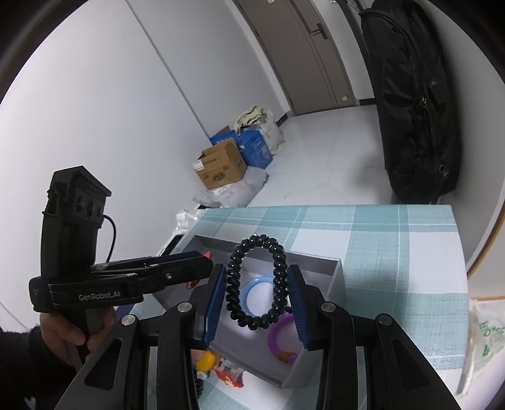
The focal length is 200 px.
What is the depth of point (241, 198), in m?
1.114
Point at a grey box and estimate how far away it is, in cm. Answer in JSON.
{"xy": [242, 346], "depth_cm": 16.5}
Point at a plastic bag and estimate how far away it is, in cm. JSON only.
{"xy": [237, 194], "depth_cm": 110.5}
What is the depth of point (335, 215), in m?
0.246
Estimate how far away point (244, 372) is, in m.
0.144
